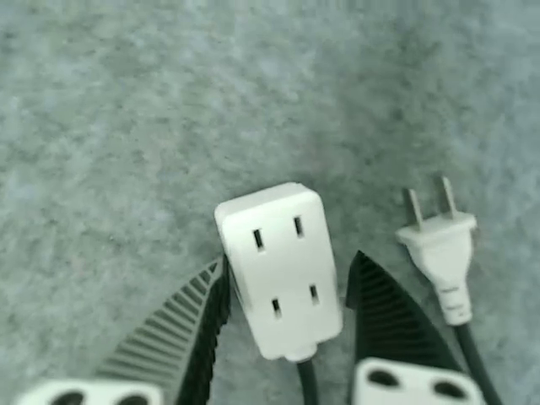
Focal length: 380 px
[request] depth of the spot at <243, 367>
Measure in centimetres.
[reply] Around 12.3 cm.
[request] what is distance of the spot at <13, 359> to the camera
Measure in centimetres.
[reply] Around 11.7 cm.
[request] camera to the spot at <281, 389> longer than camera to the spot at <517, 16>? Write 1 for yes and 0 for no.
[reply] 1
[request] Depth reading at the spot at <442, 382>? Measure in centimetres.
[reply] Around 7.8 cm.
